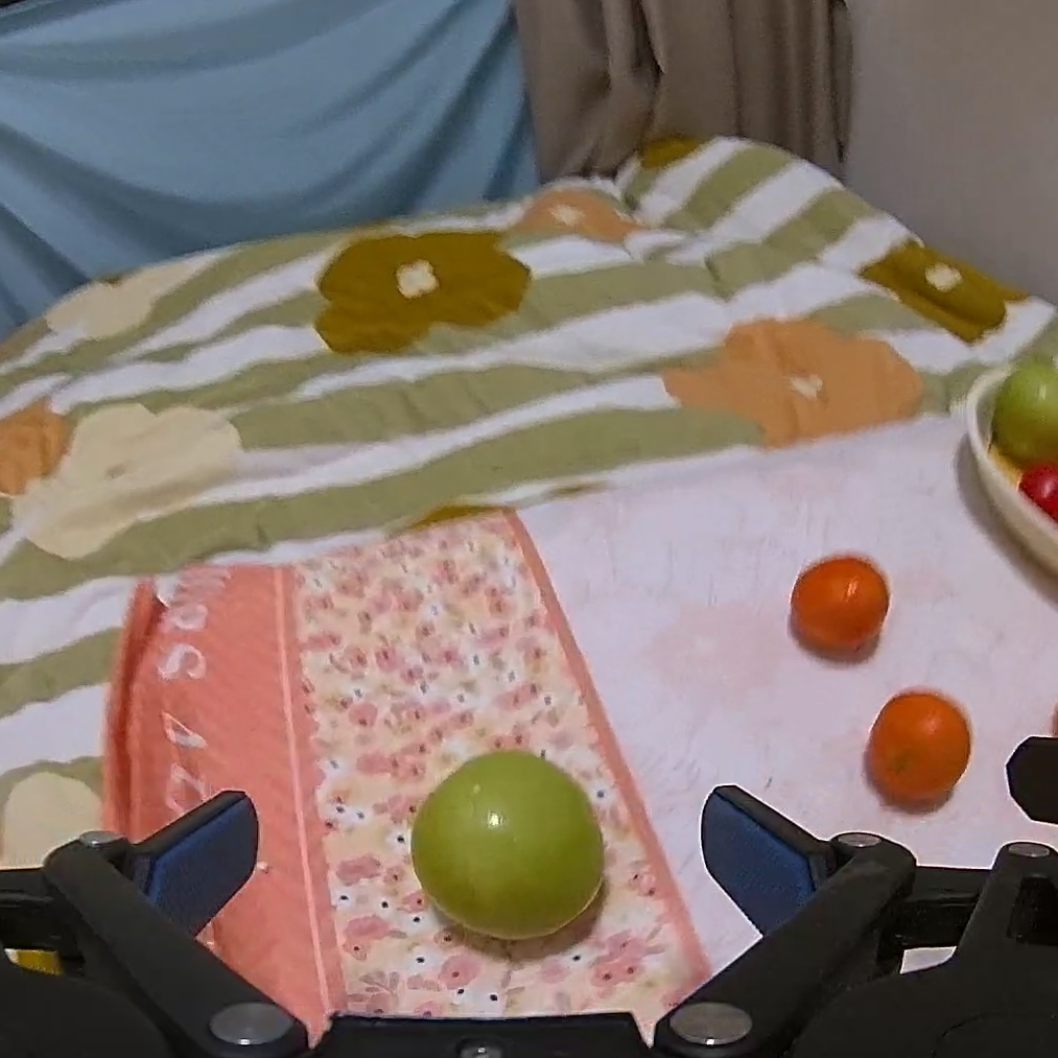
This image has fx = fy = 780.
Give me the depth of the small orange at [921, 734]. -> about 22.2 cm
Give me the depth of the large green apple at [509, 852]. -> about 20.4 cm
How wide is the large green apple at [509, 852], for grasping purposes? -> about 5.5 cm
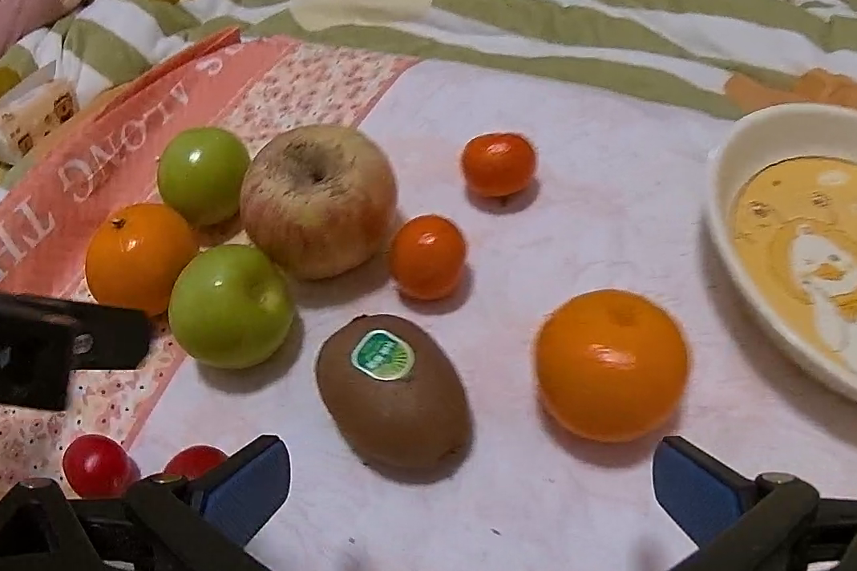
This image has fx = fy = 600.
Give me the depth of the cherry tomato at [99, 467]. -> about 20.8 cm
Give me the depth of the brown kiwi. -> about 20.5 cm
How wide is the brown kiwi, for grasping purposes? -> about 4.7 cm
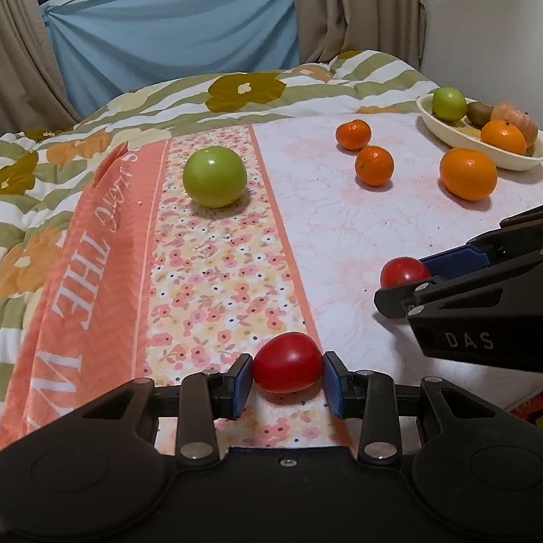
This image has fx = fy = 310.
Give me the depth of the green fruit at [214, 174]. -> about 23.1 cm
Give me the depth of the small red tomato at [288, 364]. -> about 13.9 cm
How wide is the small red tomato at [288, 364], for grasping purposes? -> about 3.4 cm
